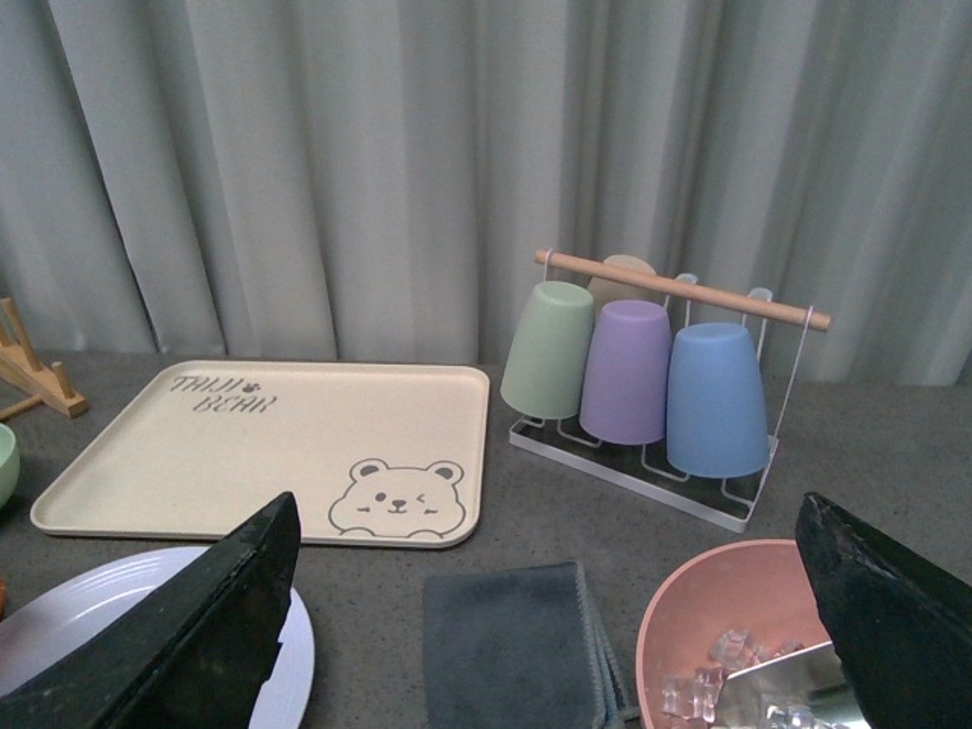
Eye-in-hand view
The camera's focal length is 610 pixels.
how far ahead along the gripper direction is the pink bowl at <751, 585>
17.7 centimeters

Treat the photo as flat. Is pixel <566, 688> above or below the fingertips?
below

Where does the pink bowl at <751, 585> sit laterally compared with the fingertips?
right by 15.2 centimeters

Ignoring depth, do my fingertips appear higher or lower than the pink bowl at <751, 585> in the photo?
higher

